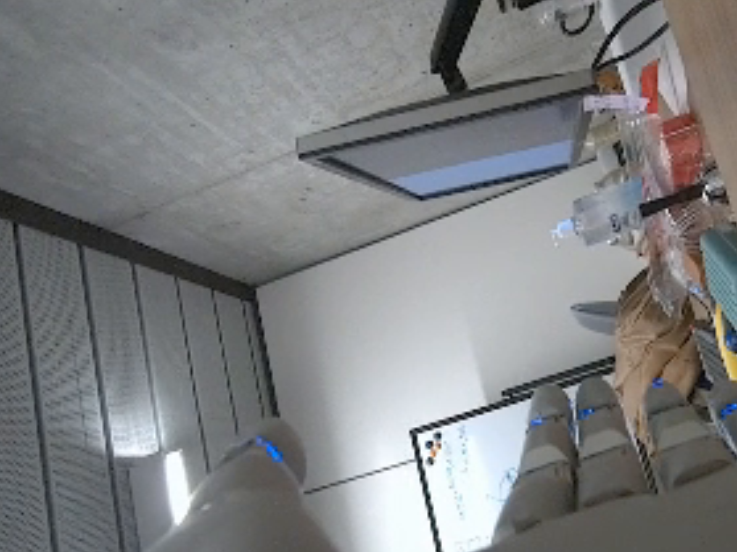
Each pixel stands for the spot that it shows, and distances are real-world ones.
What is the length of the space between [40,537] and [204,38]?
118.5cm

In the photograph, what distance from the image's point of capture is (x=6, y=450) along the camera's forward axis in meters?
1.620

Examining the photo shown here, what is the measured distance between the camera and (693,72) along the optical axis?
47.9cm

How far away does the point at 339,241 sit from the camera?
259.4cm

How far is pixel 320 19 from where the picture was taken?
4.838 feet

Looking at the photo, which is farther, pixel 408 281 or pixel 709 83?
pixel 408 281

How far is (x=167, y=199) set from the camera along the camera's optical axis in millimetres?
2060

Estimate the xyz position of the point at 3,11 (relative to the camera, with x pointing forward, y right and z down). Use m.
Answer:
(1.361, -0.668, -0.449)

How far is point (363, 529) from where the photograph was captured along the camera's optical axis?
2.348 metres

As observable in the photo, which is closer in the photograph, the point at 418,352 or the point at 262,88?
the point at 262,88

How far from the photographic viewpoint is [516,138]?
0.838m

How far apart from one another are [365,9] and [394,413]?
1453mm

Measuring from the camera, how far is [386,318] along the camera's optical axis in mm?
2539

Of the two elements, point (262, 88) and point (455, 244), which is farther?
point (455, 244)

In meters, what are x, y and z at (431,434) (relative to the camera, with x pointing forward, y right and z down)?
(2.062, 0.235, 0.526)

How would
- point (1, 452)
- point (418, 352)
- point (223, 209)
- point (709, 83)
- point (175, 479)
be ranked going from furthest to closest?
1. point (418, 352)
2. point (223, 209)
3. point (175, 479)
4. point (1, 452)
5. point (709, 83)

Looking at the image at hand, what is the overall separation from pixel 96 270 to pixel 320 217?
0.750m

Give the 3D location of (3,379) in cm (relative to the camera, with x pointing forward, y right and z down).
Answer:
(168.6, -88.9, 25.4)

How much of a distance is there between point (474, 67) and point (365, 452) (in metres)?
1.444

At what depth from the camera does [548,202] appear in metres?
2.400

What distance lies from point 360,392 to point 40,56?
4.888ft

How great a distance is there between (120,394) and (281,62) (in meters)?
1.053

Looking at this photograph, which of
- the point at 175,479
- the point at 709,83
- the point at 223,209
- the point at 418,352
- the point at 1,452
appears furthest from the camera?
the point at 418,352
